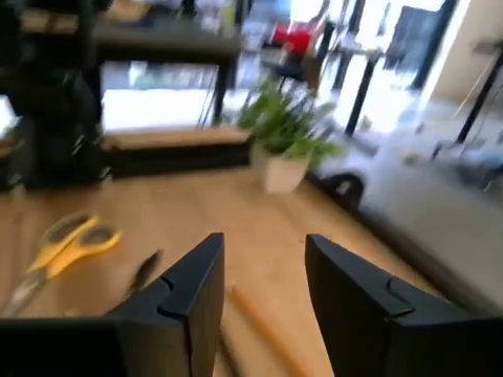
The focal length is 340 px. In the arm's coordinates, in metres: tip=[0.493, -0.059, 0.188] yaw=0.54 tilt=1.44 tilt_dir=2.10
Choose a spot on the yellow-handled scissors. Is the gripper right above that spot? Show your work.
Yellow-handled scissors: pixel (64, 246)
Going straight down, the gripper lands: below the image
Error right in the image ≈ -0.176 m
Error up in the image ≈ 0.198 m
Image right, in the arm's axes = (cos(yaw), sin(yaw)) = (cos(0.54), sin(0.54)) = (0.858, 0.514)
Image up, in the arm's axes = (-sin(yaw), cos(yaw)) = (-0.514, 0.858)
Move = error right × image right + error up × image up = -0.176 × (0.858, 0.514) + 0.198 × (-0.514, 0.858) = (-0.253, 0.079) m
Target = tip + move = (0.493, -0.059) + (-0.253, 0.079) = (0.240, 0.020) m
Distance to move = √((-0.253)² + 0.079²) = 0.265 m
Lined up (within 0.02 m)? 0.265 ≥ 0.02, so no
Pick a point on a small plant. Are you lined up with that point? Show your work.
Small plant: pixel (289, 125)
Going straight down, the gripper lands: below the image
Error right in the image ≈ 0.064 m
Error up in the image ≈ 0.353 m
Image right, in the arm's axes = (cos(yaw), sin(yaw)) = (cos(0.54), sin(0.54)) = (0.858, 0.514)
Image up, in the arm's axes = (-sin(yaw), cos(yaw)) = (-0.514, 0.858)
Move = error right × image right + error up × image up = 0.064 × (0.858, 0.514) + 0.353 × (-0.514, 0.858) = (-0.127, 0.336) m
Target = tip + move = (0.493, -0.059) + (-0.127, 0.336) = (0.366, 0.277) m
Distance to move = √((-0.127)² + 0.336²) = 0.359 m
Lined up (within 0.02 m)? 0.359 ≥ 0.02, so no
